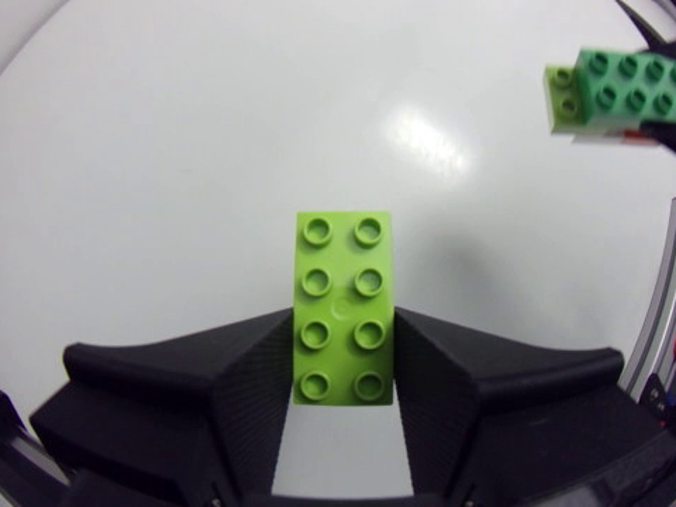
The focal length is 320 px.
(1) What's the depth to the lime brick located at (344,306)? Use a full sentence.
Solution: Seen from the camera, the lime brick located at (344,306) lies at a depth of 97 mm.
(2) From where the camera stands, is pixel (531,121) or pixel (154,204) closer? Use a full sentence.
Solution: Of pixel (531,121) and pixel (154,204), the lower depth value goes to pixel (154,204).
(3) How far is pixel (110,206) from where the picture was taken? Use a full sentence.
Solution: Pixel (110,206) appears at a camera distance of 206 mm.
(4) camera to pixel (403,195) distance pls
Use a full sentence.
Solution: Relative to the camera, pixel (403,195) sits at a depth of 227 mm.
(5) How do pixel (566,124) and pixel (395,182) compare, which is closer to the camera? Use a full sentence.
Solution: Pixel (566,124) and pixel (395,182) differ in depth, and the closer of them is pixel (566,124).
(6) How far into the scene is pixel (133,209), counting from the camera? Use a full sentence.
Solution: The range from the camera to pixel (133,209) is 208 mm.
